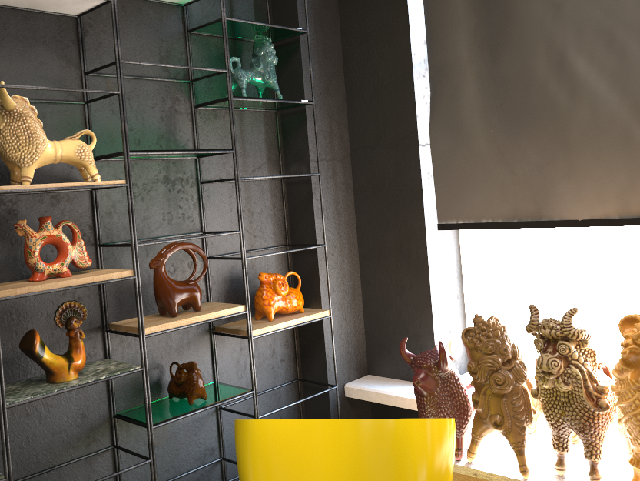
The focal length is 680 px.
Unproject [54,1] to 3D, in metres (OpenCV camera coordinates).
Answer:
(-0.95, -0.86, 2.43)

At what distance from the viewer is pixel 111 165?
108 inches

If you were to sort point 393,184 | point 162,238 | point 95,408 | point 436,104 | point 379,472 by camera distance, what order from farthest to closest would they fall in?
1. point 393,184
2. point 436,104
3. point 162,238
4. point 95,408
5. point 379,472

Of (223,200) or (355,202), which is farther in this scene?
(355,202)

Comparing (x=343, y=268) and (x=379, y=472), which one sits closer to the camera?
(x=379, y=472)

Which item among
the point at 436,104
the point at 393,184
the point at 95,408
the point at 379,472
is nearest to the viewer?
the point at 379,472

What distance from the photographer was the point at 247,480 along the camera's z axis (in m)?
1.96

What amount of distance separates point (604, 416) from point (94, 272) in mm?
1809

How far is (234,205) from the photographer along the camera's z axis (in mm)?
3178

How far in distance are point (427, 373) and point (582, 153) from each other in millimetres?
1045

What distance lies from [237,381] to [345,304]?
0.66 meters

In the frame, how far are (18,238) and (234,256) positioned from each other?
0.98 metres

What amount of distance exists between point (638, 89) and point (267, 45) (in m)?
1.60

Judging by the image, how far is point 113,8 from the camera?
2442mm

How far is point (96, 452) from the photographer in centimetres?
269

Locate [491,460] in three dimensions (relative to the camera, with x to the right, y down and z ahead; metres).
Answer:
(0.61, 0.78, 2.44)

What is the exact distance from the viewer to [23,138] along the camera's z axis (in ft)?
7.45

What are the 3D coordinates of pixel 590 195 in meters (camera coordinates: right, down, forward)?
(1.06, -0.17, 2.61)

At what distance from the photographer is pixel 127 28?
2785mm

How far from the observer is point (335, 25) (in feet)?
11.2

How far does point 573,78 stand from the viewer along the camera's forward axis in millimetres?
2599

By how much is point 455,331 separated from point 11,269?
2.01m

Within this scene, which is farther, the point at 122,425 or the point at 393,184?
the point at 393,184
